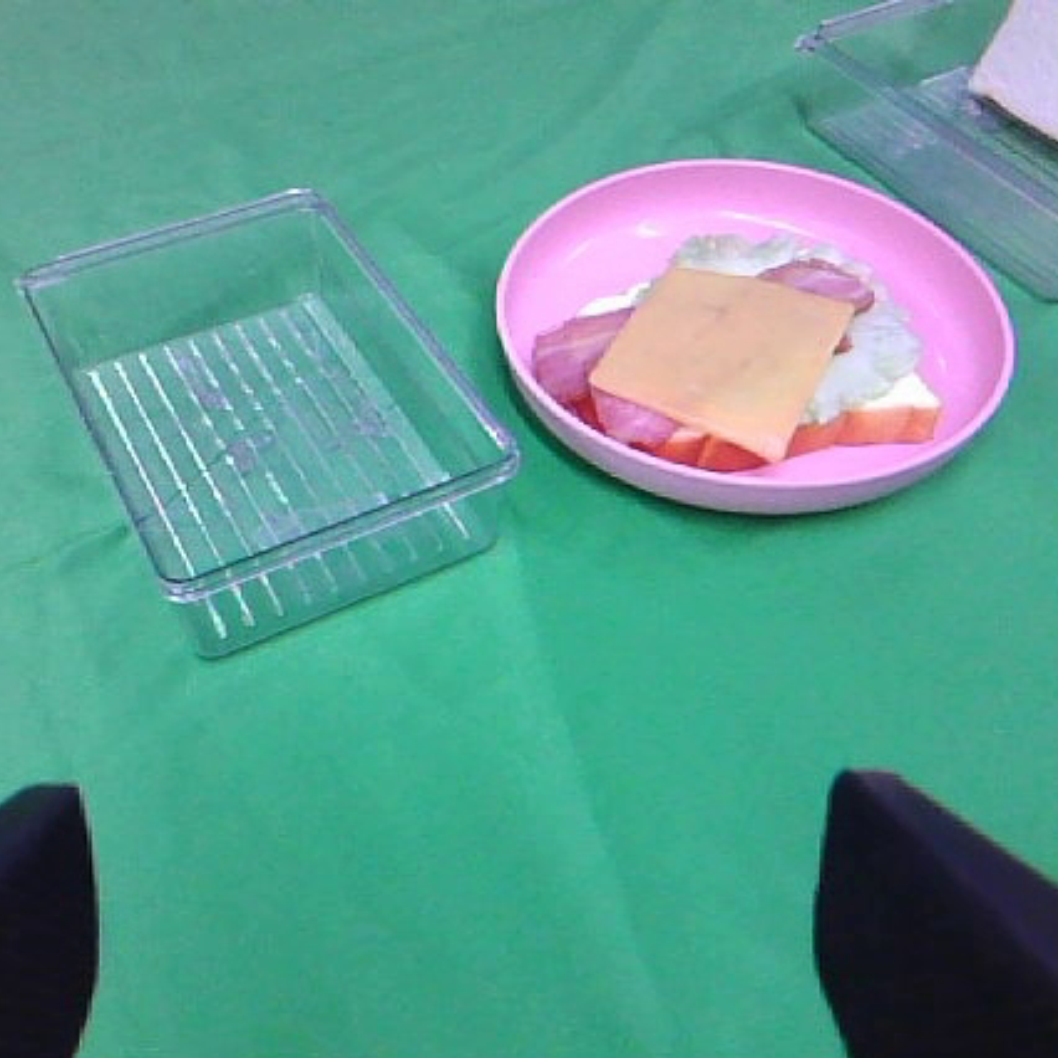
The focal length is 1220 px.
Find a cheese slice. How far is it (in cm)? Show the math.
Location: (723, 353)
Edge pixels: (636, 310), (815, 385)
Apparent span = sqrt((815 - 636)**2 + (385 - 310)**2) = 194 px
Physical span ~ 7.9 cm
Depth = focal length * physical span / apparent span = 1220 * 7.9 / 194 = 49.7 cm
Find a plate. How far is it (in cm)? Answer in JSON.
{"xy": [609, 237], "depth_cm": 57.3}
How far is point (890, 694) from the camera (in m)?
0.424
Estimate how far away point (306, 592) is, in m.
0.433
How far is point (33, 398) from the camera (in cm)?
52.4
